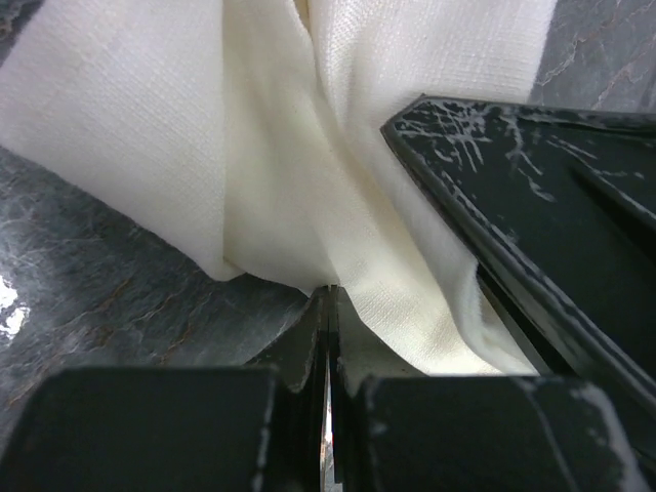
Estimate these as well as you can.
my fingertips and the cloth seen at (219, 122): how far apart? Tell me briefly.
The cloth seen at (219, 122) is 0.073 metres away.
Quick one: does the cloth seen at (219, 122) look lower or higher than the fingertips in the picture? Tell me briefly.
In the picture, the cloth seen at (219, 122) appears higher than the fingertips.
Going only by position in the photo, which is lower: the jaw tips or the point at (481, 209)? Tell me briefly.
In the photo, the jaw tips appear lower than the point at (481, 209).
